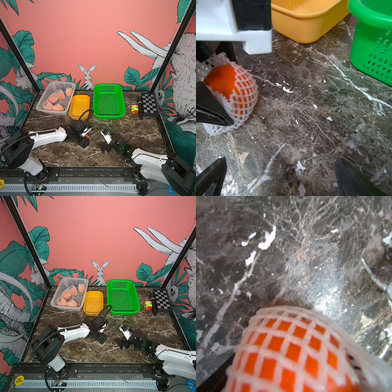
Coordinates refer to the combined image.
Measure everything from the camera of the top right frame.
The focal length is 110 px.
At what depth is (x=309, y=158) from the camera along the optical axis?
0.496 feet

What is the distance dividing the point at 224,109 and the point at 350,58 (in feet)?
0.78

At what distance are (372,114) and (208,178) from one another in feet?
0.70

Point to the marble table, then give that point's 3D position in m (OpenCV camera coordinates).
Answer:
(319, 119), at (0.039, 0.031, 0.179)

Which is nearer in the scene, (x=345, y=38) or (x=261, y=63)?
(x=261, y=63)

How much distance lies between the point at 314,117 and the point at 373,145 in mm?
82

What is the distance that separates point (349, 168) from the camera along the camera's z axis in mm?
82

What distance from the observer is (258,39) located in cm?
9.5

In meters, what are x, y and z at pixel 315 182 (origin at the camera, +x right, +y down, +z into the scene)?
(0.026, 0.097, 0.138)

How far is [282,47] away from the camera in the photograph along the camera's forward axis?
0.888 feet

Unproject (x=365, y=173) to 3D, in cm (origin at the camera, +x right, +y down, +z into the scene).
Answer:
(8.7, 8.7, 14.5)

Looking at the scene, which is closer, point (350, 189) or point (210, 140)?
point (350, 189)

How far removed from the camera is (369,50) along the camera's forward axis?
180mm

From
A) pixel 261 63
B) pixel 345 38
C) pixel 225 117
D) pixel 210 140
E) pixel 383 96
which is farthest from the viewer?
pixel 345 38

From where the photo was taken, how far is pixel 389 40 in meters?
0.15

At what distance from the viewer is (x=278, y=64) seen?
0.24 meters

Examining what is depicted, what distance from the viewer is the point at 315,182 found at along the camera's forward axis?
0.14 m

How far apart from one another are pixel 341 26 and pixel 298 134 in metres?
0.28
